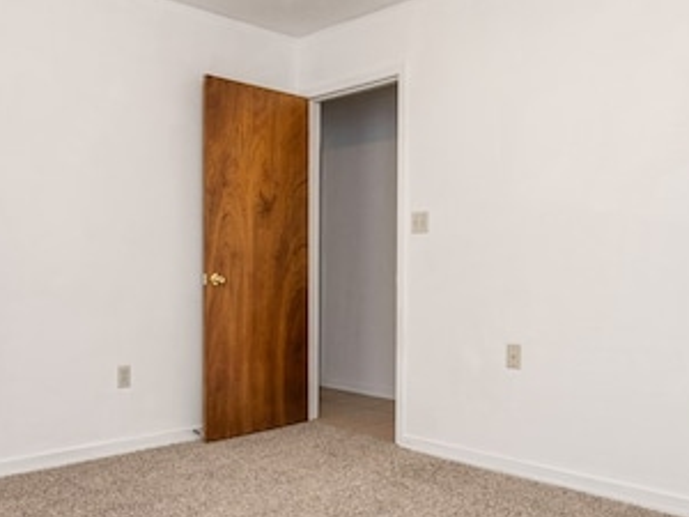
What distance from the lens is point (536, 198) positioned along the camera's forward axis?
327 centimetres

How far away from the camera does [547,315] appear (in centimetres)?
320

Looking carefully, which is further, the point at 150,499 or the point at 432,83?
the point at 432,83

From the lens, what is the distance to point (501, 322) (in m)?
3.36

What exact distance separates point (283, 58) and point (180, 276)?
155cm

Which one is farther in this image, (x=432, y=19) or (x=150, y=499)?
(x=432, y=19)

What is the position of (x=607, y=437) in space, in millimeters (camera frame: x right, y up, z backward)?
(1111, -765, -2966)

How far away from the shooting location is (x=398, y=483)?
3068 mm

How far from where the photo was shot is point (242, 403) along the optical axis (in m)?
3.91

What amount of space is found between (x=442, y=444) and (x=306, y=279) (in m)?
1.34

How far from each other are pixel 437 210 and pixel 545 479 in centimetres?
142

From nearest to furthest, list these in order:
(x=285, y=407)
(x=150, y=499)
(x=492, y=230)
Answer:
(x=150, y=499) < (x=492, y=230) < (x=285, y=407)

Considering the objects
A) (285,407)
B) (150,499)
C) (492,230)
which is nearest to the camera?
(150,499)

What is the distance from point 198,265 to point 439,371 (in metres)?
1.47

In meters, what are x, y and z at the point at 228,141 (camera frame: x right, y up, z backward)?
(-0.65, 0.64, -3.91)

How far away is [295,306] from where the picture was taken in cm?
423

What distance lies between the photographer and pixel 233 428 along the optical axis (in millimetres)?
3857

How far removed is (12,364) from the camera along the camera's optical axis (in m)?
3.17

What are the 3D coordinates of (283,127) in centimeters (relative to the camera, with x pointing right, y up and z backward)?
(-37, 77, -420)

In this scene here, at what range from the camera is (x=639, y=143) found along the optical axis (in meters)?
2.94

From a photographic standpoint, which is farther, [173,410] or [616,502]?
[173,410]

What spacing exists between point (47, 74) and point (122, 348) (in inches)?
54.7

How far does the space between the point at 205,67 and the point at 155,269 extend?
46.8 inches
